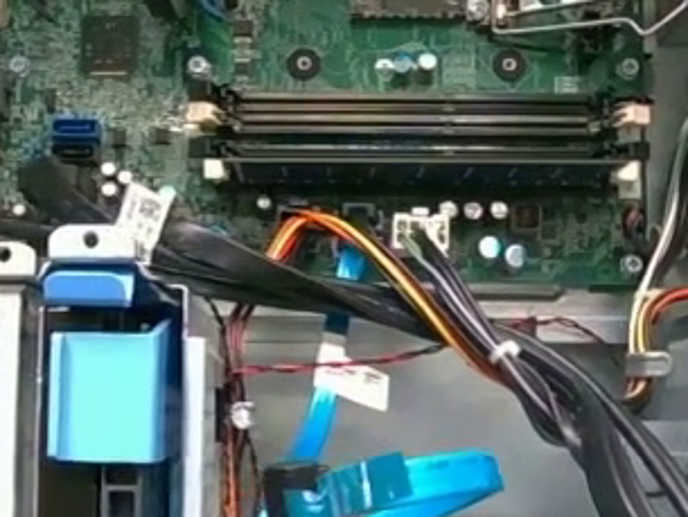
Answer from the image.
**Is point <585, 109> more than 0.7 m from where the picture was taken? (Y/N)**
N.

